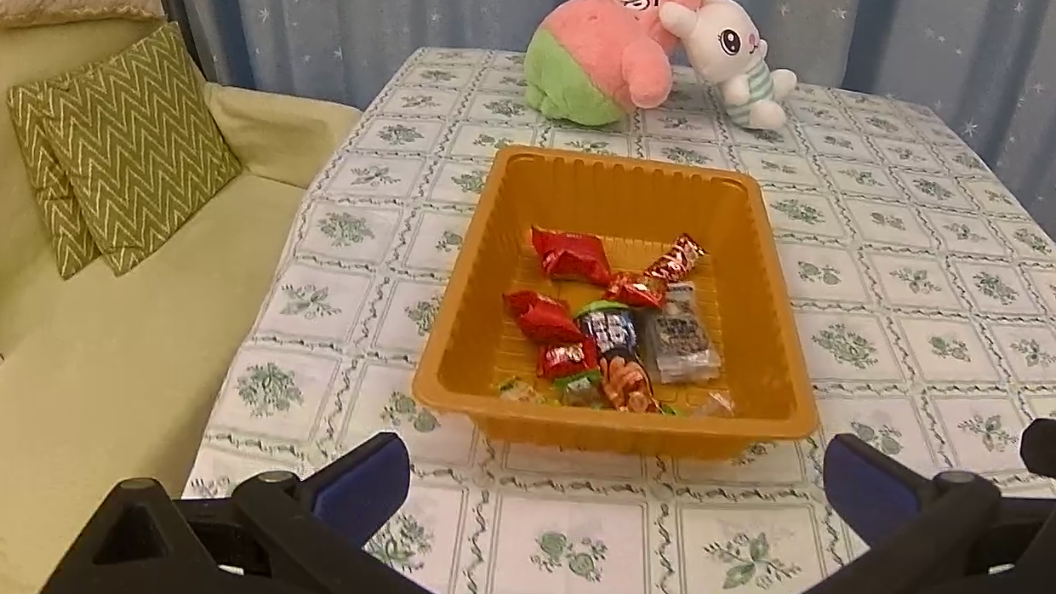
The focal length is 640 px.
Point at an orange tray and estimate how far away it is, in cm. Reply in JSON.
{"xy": [636, 205], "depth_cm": 51.2}
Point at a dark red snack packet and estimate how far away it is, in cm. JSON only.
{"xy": [566, 255], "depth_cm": 45.6}
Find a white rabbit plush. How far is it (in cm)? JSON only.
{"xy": [722, 40], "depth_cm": 64.0}
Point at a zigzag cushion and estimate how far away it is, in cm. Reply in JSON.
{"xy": [140, 147], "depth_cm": 87.9}
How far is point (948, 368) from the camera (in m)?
0.445
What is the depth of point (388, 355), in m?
0.399
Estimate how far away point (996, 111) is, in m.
0.921
